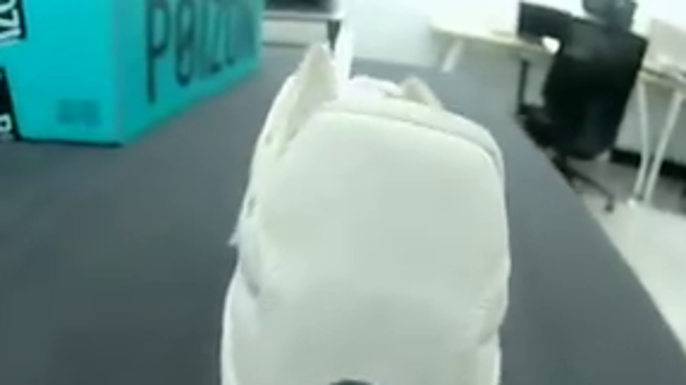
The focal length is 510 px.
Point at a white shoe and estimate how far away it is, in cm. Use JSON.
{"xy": [371, 278], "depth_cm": 8.9}
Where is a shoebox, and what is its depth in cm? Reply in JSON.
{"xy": [94, 56], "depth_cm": 37.3}
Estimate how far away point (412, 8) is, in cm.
277.7
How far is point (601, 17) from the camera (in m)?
1.759
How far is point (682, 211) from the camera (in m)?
2.501
